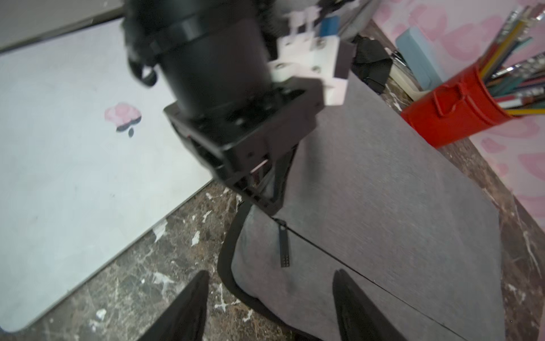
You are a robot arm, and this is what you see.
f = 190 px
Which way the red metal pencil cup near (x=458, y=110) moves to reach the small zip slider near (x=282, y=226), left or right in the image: left.
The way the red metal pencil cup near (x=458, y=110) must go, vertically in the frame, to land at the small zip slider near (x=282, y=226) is down.
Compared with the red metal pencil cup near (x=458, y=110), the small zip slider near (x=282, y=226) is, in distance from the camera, closer.
